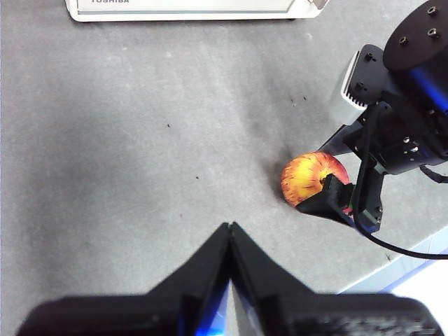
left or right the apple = right
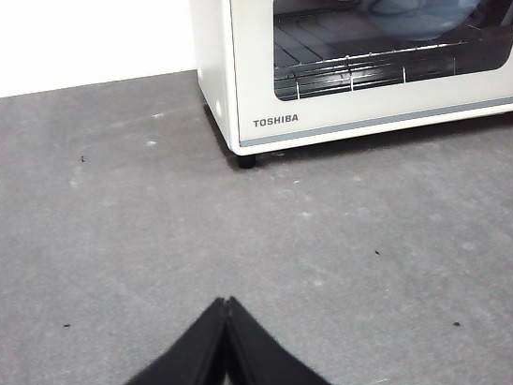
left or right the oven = right
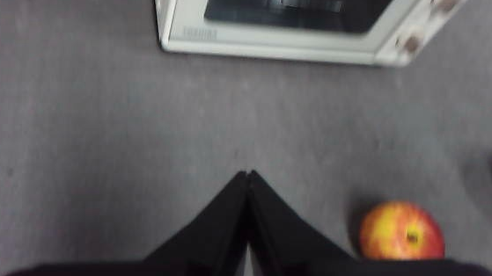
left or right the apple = right
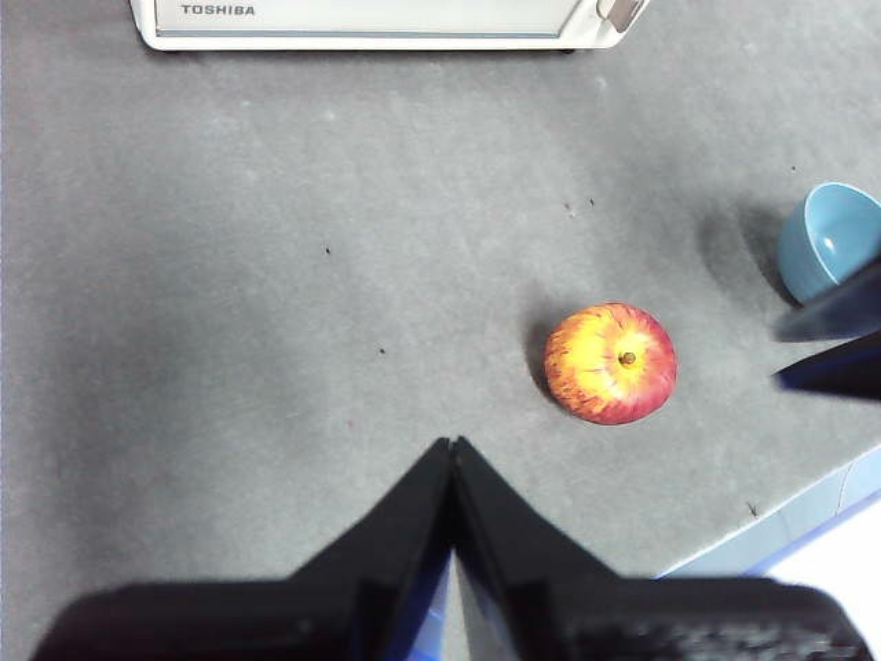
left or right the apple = right
